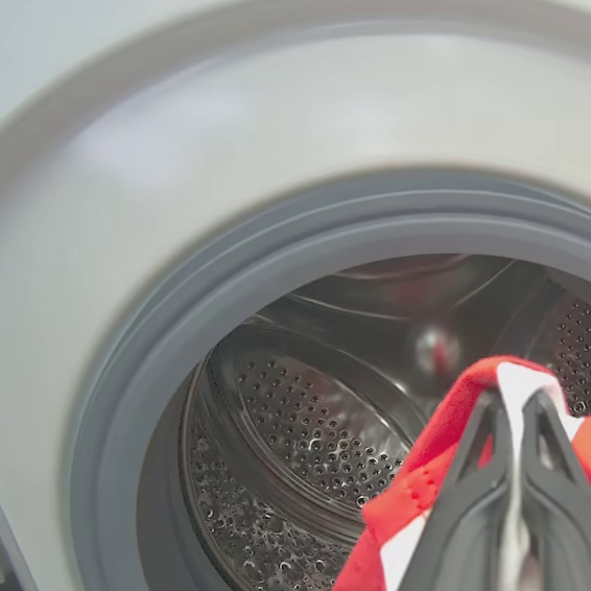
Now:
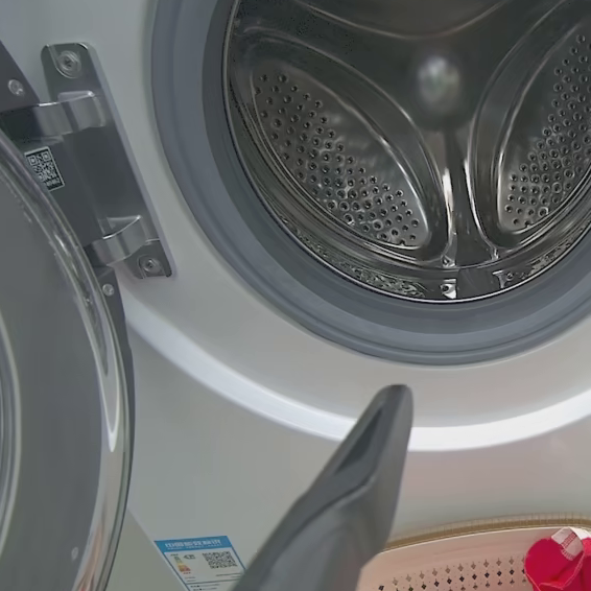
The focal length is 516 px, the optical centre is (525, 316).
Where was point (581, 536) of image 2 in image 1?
out of view
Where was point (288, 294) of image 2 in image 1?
out of view
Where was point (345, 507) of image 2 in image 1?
on the gripper
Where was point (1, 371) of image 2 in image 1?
out of view
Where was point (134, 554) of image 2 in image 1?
out of view
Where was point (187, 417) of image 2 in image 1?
out of view
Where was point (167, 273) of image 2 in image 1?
out of view
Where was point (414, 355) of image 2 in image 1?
out of view
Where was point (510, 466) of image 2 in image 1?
out of view
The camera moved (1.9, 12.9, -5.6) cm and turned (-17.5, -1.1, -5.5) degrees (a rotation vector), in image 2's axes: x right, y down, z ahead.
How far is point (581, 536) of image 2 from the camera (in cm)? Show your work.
Same point in image 1: out of view, so can't triangulate
Depth by eye ≈ 42.8 cm
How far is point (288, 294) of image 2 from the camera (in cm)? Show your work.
Same point in image 1: out of view, so can't triangulate
Depth by eye ≈ 35.8 cm
